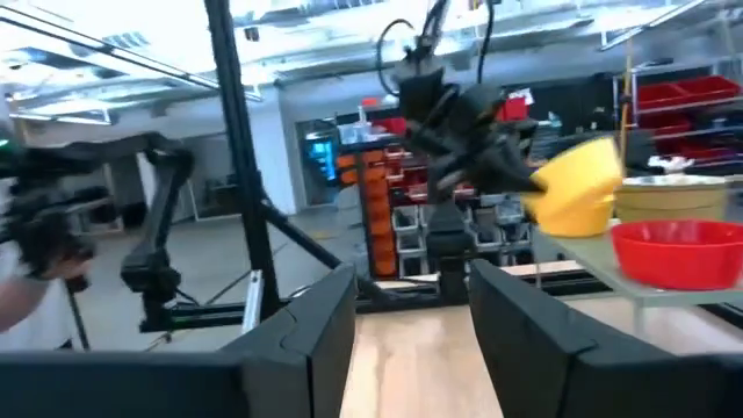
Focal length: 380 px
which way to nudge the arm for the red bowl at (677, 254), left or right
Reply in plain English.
Right!
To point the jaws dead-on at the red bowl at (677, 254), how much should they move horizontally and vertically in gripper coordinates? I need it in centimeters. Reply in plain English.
You'd move 26.9 centimeters to the right and 10.2 centimeters down.
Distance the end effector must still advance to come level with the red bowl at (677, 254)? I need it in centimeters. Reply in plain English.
I'd say 21.0 centimeters.
